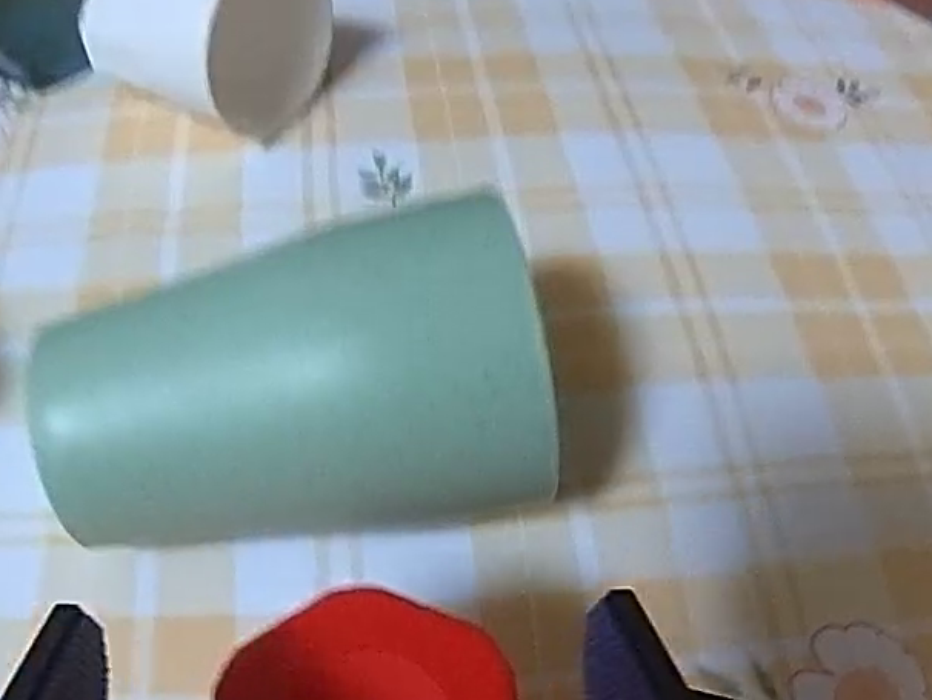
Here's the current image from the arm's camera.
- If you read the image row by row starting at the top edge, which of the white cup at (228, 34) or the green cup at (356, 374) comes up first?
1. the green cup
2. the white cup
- 2
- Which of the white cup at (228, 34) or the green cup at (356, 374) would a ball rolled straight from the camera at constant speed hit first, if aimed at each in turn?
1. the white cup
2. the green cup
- 2
